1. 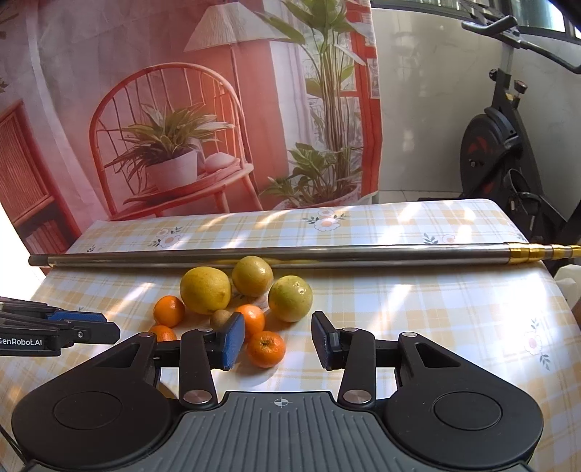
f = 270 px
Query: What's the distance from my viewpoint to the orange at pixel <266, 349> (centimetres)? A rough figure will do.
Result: 24 cm
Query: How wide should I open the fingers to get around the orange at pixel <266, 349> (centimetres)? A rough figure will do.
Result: 4 cm
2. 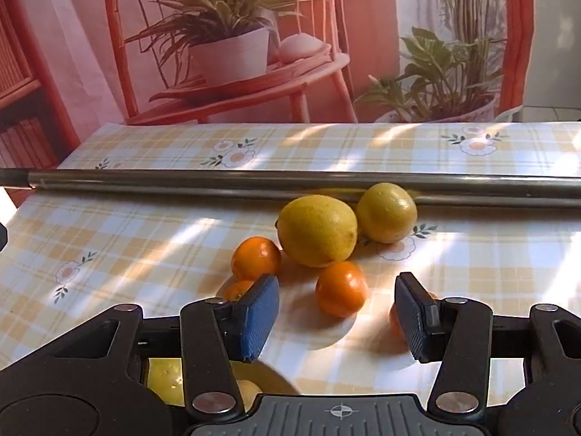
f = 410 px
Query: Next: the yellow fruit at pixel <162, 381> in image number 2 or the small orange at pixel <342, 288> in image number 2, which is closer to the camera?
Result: the yellow fruit
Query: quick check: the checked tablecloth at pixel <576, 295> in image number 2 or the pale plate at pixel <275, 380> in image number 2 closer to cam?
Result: the pale plate
